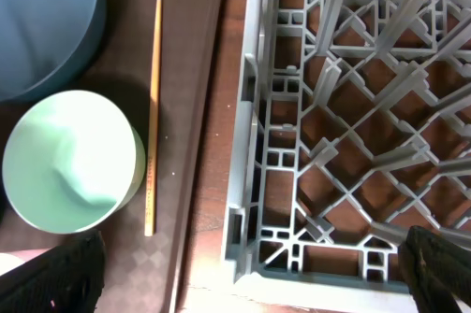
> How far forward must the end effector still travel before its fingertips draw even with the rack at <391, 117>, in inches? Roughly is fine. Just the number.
7
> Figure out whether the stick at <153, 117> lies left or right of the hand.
left
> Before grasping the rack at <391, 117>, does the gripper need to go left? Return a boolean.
false
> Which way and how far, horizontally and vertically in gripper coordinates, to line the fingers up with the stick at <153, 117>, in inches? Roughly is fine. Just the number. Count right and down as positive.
(-4, 1)
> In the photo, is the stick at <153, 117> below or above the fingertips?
above
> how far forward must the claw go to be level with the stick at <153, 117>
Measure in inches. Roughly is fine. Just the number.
8
